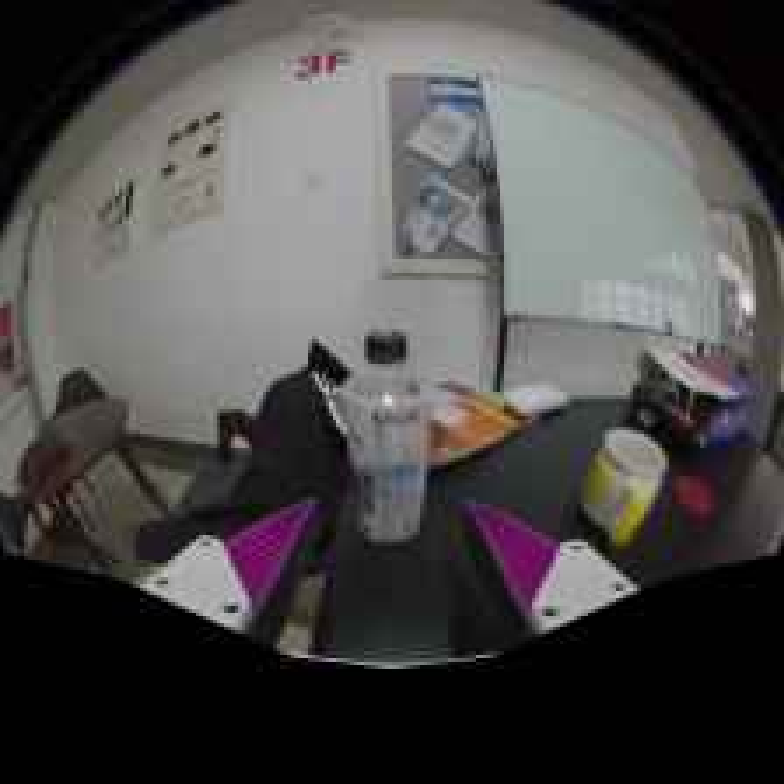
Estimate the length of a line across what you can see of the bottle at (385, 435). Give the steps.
Physical size ~ 5.7 cm
Endpoints: (348, 435), (425, 435)
Size in the image = 425 - 348 = 77 px
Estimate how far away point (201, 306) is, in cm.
125.7
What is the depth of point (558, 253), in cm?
70.6
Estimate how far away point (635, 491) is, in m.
0.198
